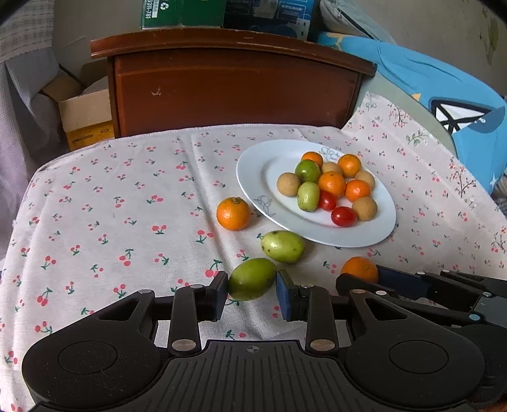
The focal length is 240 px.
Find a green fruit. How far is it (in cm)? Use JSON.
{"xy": [252, 278], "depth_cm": 14.0}
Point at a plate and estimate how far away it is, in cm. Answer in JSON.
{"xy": [253, 177], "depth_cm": 26.4}
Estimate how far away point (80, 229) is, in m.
0.188
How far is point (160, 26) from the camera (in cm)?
21.7
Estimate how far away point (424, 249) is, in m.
0.232
